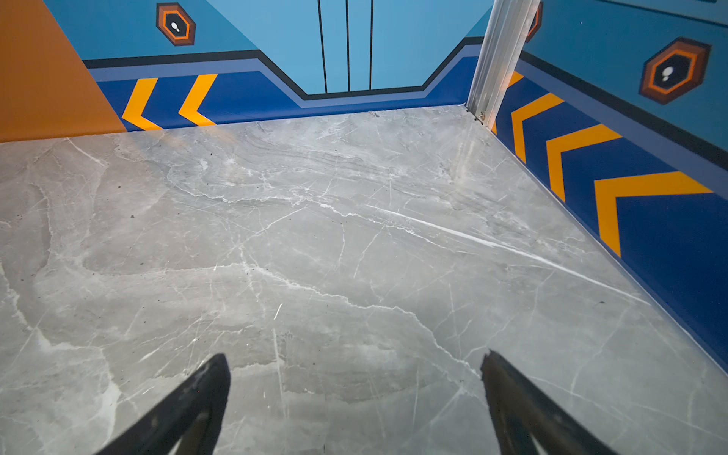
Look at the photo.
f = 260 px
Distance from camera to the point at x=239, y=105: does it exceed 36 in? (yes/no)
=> no
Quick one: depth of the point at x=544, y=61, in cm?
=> 33.8 cm
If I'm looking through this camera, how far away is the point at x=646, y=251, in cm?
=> 25.1 cm
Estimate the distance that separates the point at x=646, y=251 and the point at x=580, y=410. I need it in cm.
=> 20.0 cm
